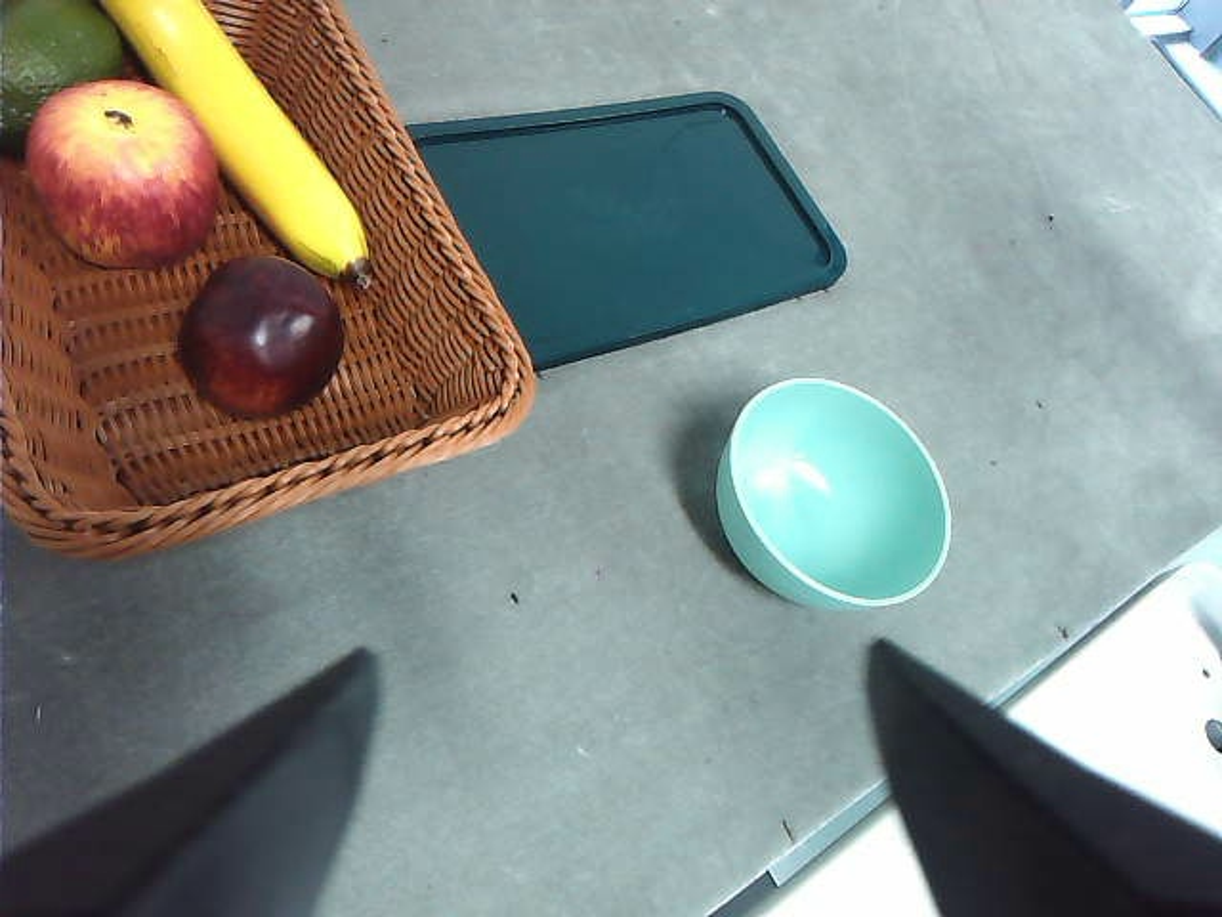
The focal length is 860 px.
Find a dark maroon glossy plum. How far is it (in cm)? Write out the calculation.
Location: (260, 342)
Edge pixels: (218, 404), (307, 271)
Span in the image = √((307 − 218)² + (404 − 271)²) = 160 px
Real span ≈ 6.3 cm
Distance from the camera = focal length × real span ÷ span in the image = 860 × 6.3 ÷ 160 = 33.9 cm
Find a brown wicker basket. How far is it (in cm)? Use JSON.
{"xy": [125, 467], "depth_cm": 34.6}
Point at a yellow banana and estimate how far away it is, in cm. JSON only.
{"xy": [176, 37], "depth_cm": 38.3}
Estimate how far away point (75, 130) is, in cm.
33.0
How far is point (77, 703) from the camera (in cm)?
31.4
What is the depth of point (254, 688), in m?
0.337
